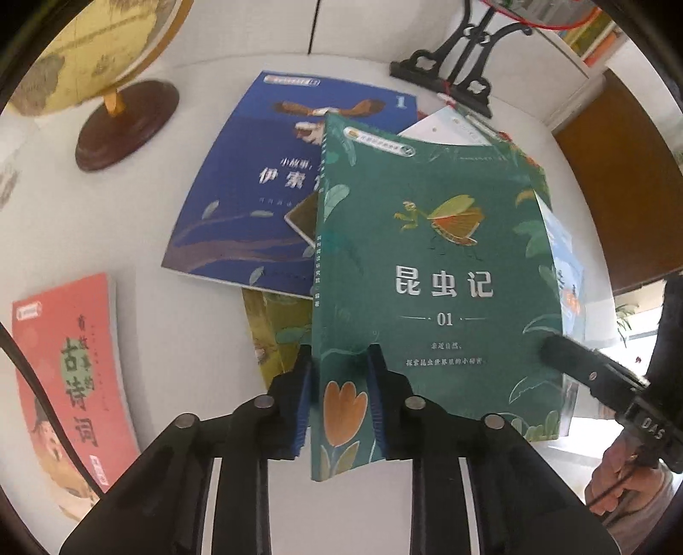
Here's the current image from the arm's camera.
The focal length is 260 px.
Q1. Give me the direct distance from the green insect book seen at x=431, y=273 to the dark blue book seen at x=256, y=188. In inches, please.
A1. 4.9 inches

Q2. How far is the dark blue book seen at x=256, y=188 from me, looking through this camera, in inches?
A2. 6.4 inches

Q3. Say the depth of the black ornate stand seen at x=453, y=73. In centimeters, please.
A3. 23.6 centimeters

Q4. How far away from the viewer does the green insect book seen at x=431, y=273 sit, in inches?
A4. 5.9 inches

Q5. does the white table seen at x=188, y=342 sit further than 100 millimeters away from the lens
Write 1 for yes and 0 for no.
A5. 1

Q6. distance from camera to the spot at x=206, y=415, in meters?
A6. 0.137 meters

